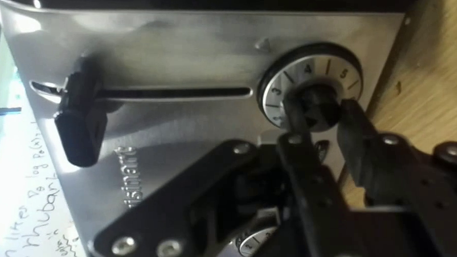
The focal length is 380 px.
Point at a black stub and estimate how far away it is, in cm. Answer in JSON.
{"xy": [82, 120], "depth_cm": 13.2}
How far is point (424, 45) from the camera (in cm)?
17.0
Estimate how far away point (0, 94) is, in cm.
262.5
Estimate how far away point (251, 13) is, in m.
0.142
